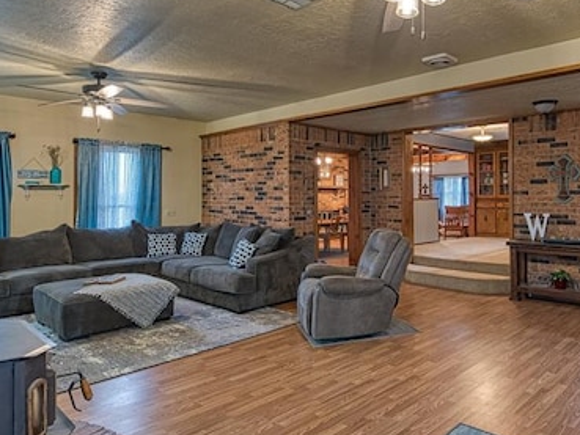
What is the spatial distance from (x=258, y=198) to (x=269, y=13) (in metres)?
4.20

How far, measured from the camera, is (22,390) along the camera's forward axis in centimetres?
191

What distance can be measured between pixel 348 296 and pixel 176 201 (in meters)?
4.91

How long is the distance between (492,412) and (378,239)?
6.76 feet

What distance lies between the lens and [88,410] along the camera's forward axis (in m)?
3.09

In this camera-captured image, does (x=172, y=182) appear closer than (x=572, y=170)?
No

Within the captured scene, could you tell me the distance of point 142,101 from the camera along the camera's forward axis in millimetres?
6302

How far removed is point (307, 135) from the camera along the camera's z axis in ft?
22.2

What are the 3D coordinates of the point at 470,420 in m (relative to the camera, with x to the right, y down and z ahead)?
(1.07, 1.19, 2.59)

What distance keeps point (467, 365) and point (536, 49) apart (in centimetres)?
268

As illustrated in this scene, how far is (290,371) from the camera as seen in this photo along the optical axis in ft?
11.5

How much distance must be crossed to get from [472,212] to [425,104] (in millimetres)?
6223

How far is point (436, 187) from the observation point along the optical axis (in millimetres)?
11767

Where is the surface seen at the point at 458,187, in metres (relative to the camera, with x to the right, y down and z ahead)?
(4.42, -0.78, 11.21)

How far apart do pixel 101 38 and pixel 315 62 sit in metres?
1.80

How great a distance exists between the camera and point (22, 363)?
190 cm

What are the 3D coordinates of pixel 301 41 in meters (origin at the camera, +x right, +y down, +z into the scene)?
(0.11, -1.48, 3.71)

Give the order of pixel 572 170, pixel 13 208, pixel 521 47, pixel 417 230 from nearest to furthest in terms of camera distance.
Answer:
pixel 521 47 < pixel 572 170 < pixel 13 208 < pixel 417 230

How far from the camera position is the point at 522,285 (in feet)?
17.5

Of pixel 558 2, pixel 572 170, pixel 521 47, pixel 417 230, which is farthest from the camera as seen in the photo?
pixel 417 230

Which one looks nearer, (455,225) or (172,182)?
(172,182)

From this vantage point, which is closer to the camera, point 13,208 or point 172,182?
point 13,208

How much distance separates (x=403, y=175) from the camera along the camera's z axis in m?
7.30
